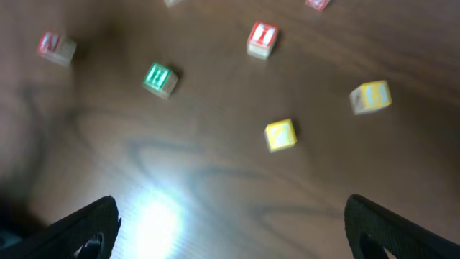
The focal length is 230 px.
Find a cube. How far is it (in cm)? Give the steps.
Location: (264, 33)
Edge pixels: (256, 56), (267, 24)
Size in the image = sqrt((267 - 256)^2 + (56 - 24)^2) = 34 px
True size ≈ 4.3 cm
Distance = focal length * true size / size in the image = 230 * 4.3 / 34 = 29.1 cm
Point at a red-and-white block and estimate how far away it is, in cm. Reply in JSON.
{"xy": [56, 46], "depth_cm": 33.6}
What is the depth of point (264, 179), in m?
0.304
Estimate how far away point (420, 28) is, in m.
0.312
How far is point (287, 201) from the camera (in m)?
0.297
